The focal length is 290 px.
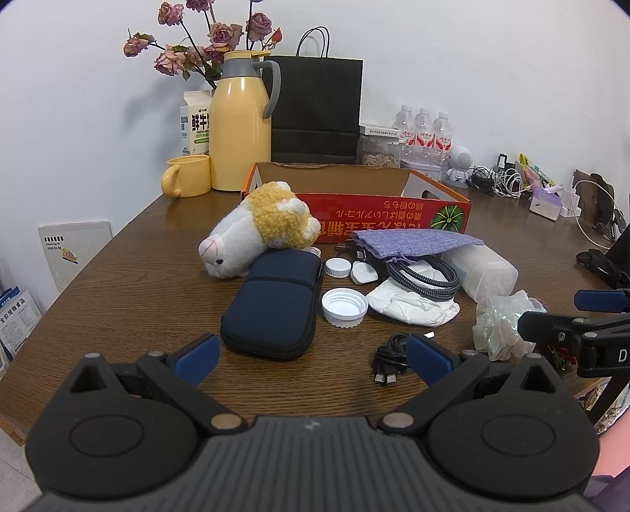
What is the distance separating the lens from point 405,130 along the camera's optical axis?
0.76 meters

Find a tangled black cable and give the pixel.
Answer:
(390, 355)

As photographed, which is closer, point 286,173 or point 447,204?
point 447,204

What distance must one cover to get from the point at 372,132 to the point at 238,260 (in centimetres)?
53.0

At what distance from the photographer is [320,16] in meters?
0.62

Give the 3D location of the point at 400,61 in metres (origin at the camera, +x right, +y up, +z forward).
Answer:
(0.259, 0.600, 0.699)

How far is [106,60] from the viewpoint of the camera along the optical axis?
0.59 meters

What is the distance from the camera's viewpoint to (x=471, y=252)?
305 millimetres

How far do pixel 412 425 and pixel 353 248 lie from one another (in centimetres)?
31.8

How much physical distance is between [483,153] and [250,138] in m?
0.79

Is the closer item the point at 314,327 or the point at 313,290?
the point at 314,327

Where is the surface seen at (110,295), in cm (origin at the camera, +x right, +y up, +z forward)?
(-22.2, -3.5, 26.6)

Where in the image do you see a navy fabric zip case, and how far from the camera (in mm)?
(272, 303), 237 mm

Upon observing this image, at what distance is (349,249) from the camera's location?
37.2cm

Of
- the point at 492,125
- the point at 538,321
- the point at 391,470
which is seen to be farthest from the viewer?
the point at 492,125

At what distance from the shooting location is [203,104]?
0.58 meters

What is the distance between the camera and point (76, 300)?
0.25m

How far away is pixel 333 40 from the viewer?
66.2 centimetres

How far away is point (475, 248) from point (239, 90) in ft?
1.70

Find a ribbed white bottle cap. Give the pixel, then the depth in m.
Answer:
[345,305], 0.255 m
